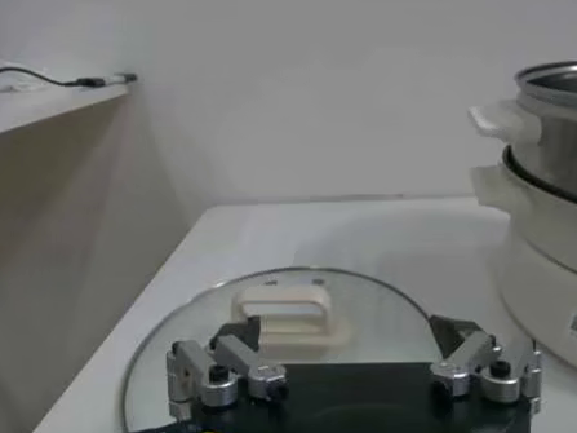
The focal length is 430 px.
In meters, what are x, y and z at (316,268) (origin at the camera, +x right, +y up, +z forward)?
(0.034, -0.061, 0.501)

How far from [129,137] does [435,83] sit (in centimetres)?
49.4

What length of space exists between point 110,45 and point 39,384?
786 millimetres

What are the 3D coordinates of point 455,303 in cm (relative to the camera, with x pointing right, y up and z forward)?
(17.4, -9.0, 42.7)

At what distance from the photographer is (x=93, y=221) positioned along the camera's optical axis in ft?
2.62

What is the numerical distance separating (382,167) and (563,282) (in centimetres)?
39.2

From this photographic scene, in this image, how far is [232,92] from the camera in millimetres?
664

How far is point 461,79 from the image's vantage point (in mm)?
596

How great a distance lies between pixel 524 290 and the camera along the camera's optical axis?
349mm

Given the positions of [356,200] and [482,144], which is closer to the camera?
[482,144]

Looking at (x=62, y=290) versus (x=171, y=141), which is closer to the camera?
(x=171, y=141)

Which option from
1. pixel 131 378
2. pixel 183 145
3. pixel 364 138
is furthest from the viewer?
pixel 183 145

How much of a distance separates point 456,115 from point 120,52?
51.8 cm

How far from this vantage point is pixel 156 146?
2.367ft

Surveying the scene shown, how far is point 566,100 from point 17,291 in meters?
0.99

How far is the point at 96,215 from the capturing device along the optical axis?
31.23 inches

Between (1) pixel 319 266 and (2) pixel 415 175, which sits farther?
(2) pixel 415 175

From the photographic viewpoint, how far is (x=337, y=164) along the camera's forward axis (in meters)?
0.68

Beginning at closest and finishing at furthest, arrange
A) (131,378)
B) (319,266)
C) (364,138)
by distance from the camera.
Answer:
1. (131,378)
2. (319,266)
3. (364,138)

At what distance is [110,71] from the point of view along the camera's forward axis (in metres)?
0.69

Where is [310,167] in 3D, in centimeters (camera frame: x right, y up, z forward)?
(3.7, 7.9, 69.1)

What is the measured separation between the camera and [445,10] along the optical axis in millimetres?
565

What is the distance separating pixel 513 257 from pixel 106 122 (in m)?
0.64
